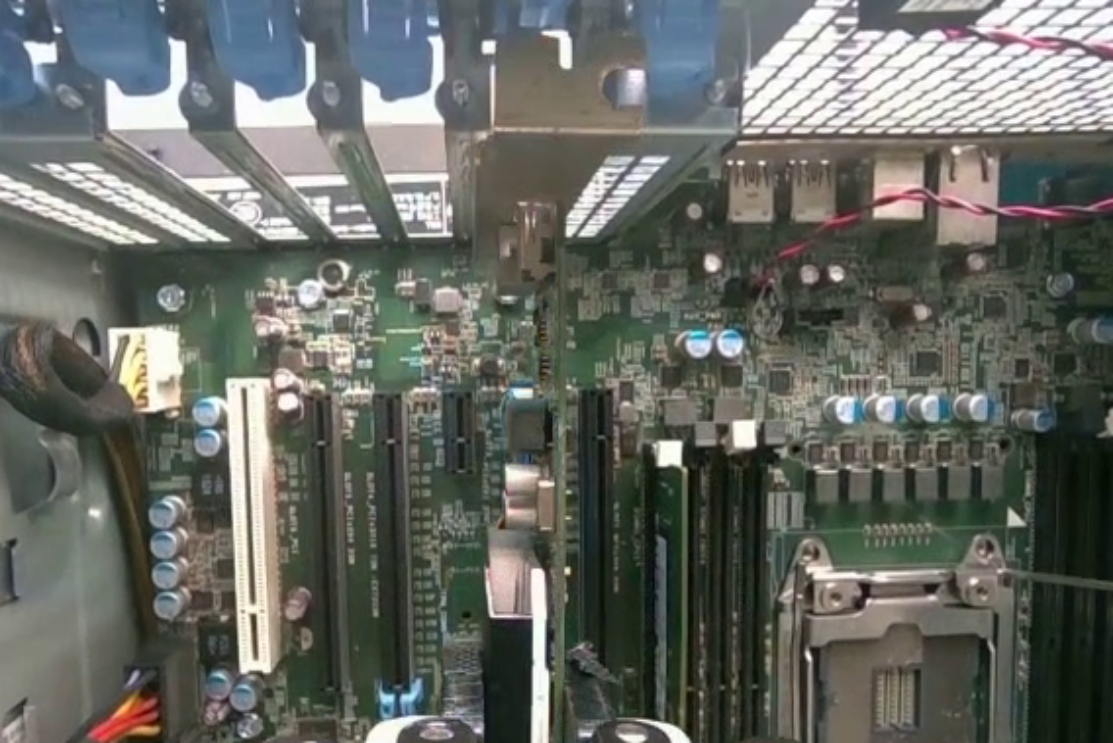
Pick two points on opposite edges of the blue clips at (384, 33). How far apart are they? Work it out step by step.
Physical size ≈ 1.1 cm
Edge pixels: (349, 37), (427, 29)
Size in the image = √((427 − 349)² + (37 − 29)²) = 78 px
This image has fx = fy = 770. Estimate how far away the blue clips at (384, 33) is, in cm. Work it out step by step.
Depth = focal length × physical size / size in the image = 770 × 1.1 / 78 = 10.9 cm
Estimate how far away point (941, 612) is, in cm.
23.6
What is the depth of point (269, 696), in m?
0.237
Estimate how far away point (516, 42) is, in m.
0.119
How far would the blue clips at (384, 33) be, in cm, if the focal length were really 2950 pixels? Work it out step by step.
Depth = focal length × physical size / size in the image = 2950 × 1.1 / 78 = 41.6 cm
